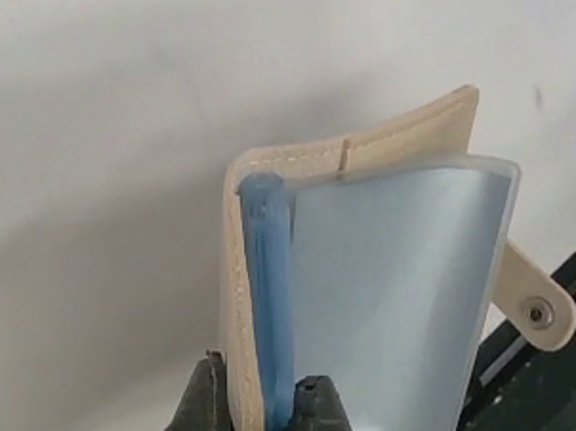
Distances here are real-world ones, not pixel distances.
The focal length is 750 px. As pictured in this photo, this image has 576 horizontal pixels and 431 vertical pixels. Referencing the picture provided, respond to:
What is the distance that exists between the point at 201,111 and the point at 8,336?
9.0 centimetres

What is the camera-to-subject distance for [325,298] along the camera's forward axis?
18.3 cm

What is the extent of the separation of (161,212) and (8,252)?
4.8 centimetres

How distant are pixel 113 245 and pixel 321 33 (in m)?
0.102

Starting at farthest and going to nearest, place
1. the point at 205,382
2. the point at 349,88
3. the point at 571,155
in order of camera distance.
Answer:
the point at 571,155, the point at 349,88, the point at 205,382

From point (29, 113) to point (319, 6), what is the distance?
0.106 metres

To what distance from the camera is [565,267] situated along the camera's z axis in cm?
37.4

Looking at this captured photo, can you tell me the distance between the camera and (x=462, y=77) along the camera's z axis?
308mm

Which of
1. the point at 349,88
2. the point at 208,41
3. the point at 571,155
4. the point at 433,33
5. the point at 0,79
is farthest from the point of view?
the point at 571,155

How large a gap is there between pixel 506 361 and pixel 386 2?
18.4cm

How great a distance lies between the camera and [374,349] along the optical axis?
0.194 m

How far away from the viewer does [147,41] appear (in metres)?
0.229

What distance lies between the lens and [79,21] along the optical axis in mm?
216

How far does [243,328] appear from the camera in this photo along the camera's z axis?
0.394 ft

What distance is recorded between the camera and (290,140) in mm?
263

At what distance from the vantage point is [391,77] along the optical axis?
286 mm

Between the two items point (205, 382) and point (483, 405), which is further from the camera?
point (483, 405)

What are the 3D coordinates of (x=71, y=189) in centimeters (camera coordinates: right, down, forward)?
(-6.3, -0.7, 22.0)

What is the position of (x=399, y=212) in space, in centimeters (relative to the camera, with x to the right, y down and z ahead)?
(2.7, 0.0, 17.9)

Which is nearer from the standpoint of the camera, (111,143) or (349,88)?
(111,143)

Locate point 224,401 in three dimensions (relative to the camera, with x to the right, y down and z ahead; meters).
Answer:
(-0.010, 0.030, 0.119)

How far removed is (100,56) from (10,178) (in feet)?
0.142

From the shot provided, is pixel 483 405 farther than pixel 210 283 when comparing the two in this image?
Yes
